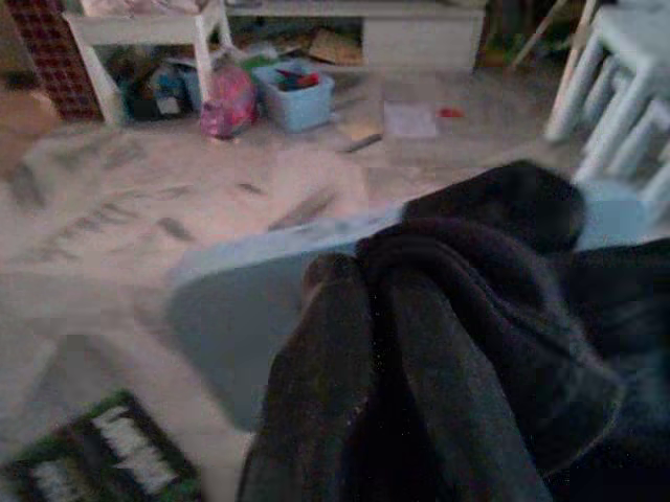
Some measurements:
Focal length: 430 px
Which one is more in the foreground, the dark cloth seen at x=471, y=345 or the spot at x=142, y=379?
Should be the dark cloth seen at x=471, y=345.
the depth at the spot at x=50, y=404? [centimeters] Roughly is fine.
The spot at x=50, y=404 sits about 86 centimeters away.
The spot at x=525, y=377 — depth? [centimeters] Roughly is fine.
Maybe 8 centimeters.
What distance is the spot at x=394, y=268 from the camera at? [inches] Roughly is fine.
That's 3 inches.
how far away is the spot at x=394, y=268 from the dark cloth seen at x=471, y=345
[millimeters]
Approximately 23 millimeters.
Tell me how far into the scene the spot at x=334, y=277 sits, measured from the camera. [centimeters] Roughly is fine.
8 centimeters, roughly.
